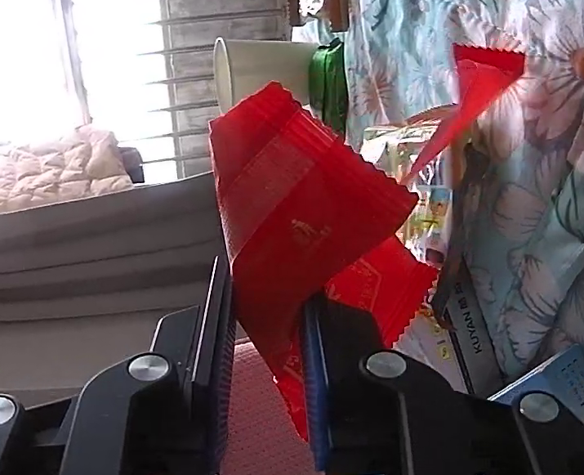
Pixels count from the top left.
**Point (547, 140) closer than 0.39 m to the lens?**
yes

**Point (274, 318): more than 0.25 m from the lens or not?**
no

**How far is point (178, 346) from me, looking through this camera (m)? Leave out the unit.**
0.09

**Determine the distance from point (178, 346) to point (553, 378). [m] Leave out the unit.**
0.15

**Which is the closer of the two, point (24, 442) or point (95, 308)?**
point (24, 442)

